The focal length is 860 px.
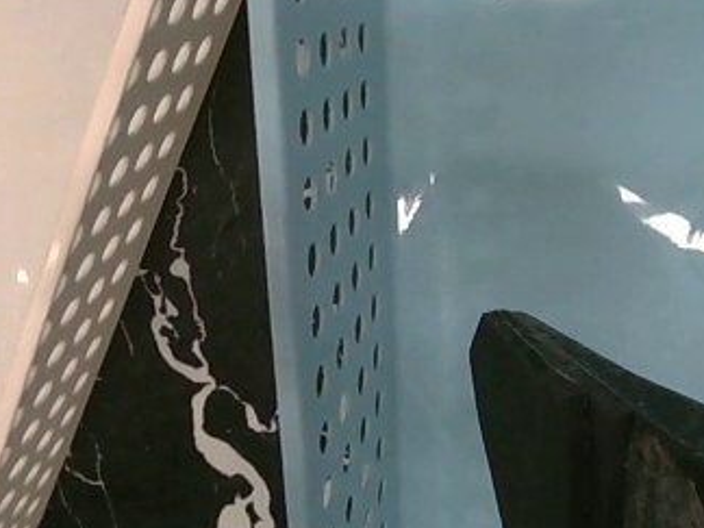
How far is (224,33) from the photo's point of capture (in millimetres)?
240

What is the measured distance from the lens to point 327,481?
21.3cm

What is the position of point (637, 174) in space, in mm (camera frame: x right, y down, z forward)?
(76, -24, 235)

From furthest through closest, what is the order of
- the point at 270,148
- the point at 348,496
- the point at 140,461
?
the point at 140,461 → the point at 348,496 → the point at 270,148

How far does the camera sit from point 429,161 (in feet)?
0.813

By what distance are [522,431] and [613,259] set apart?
0.130 meters

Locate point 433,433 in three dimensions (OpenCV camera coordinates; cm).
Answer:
(2.5, 5.3, 27.7)

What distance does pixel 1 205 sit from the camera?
0.937 feet

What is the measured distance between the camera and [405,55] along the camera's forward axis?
239 millimetres

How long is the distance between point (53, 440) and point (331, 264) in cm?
13.6

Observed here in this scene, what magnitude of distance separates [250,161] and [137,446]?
11.8cm

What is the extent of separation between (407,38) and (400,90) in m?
0.015

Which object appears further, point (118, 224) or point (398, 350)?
point (398, 350)

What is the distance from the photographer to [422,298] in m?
0.262

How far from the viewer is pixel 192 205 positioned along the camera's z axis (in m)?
0.270

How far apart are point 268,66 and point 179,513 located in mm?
203

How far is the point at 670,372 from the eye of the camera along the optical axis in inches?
9.91

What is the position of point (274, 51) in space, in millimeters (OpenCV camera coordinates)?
(-15, -41, 162)

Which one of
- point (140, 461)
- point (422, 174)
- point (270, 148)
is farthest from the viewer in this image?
point (140, 461)

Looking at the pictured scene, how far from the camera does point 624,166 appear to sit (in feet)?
0.772

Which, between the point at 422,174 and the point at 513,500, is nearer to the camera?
the point at 513,500

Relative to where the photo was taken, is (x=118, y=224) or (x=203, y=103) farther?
(x=203, y=103)

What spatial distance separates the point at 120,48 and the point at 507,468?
109 mm
